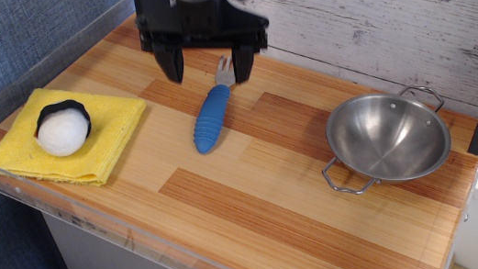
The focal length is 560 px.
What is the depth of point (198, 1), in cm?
38.2
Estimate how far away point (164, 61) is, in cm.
45.1
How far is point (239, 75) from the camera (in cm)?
47.0
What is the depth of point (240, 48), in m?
0.438
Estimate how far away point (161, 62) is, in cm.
45.2
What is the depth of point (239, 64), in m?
0.455
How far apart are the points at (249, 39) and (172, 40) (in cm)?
6.1
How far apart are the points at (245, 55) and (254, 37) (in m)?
0.017
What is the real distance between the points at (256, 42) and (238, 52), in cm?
1.7
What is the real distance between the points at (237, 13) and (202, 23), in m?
0.033
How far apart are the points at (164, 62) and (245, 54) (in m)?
0.067
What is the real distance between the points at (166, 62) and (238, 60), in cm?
5.8
